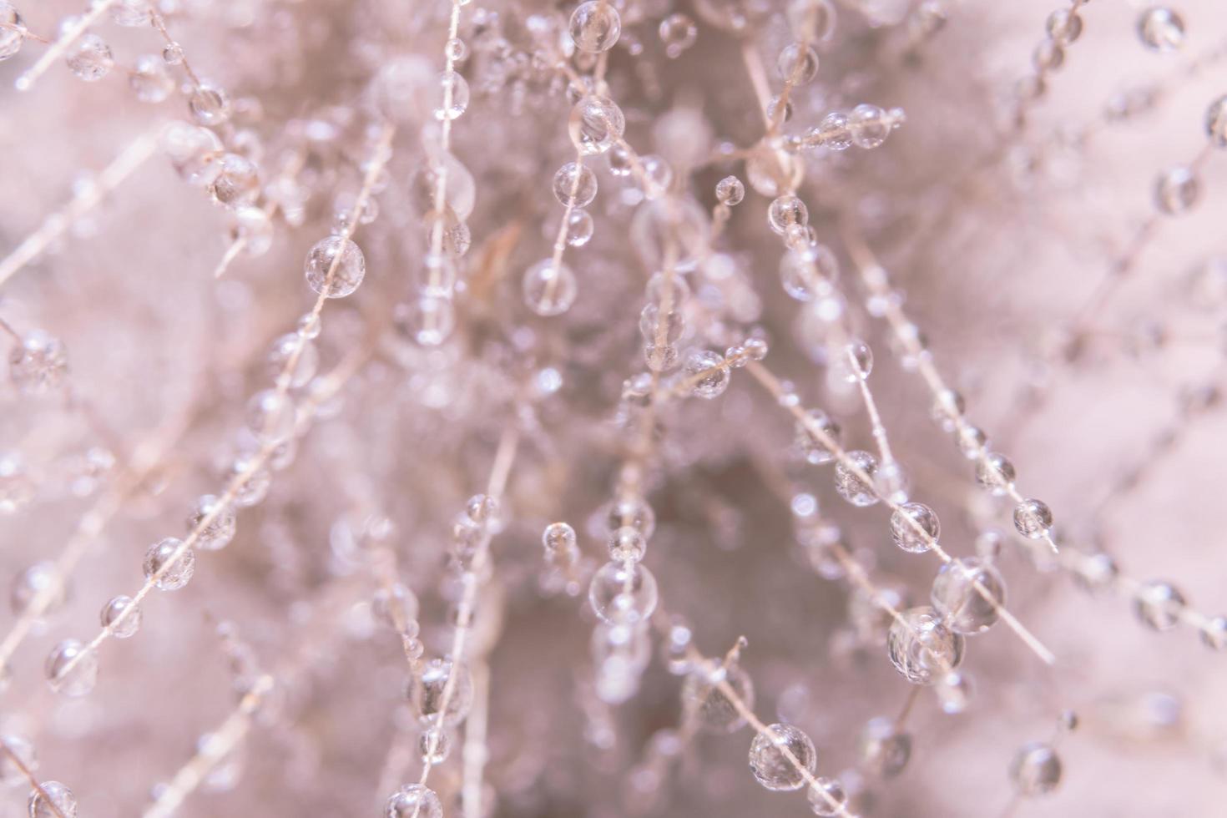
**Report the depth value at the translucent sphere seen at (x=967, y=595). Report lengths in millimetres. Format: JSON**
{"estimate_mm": 97}

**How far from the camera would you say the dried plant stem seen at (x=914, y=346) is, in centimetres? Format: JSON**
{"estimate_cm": 11.2}

